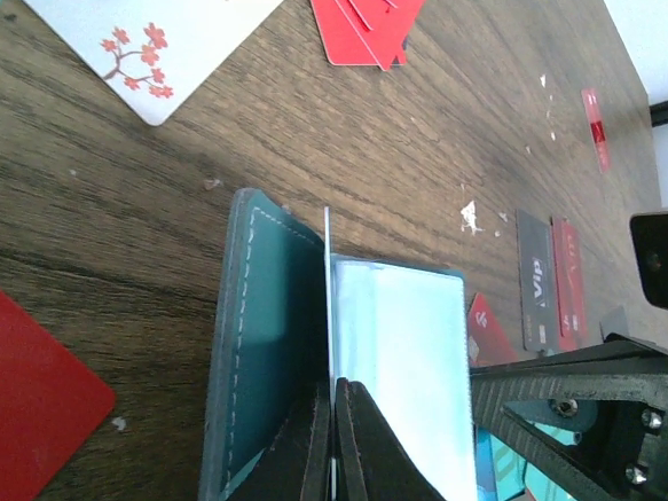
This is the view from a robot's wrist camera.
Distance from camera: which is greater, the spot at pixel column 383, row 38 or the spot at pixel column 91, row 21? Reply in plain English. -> Of the pair the spot at pixel column 383, row 38 and the spot at pixel column 91, row 21, the one farther out is the spot at pixel column 383, row 38.
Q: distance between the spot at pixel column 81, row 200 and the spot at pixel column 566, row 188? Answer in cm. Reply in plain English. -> The direct distance between the spot at pixel column 81, row 200 and the spot at pixel column 566, row 188 works out to 35.5 cm.
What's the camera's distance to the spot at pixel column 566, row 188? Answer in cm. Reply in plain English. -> The spot at pixel column 566, row 188 is at a depth of 35.6 cm.
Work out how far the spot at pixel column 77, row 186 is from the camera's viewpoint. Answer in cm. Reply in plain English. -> The spot at pixel column 77, row 186 sits 9.7 cm from the camera.
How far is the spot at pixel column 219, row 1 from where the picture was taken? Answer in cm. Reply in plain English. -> The estimated depth of the spot at pixel column 219, row 1 from the camera is 12.9 cm.
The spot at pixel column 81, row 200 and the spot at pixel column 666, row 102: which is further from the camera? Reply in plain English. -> Looking at the spot at pixel column 81, row 200 and the spot at pixel column 666, row 102, the one further back is the spot at pixel column 666, row 102.
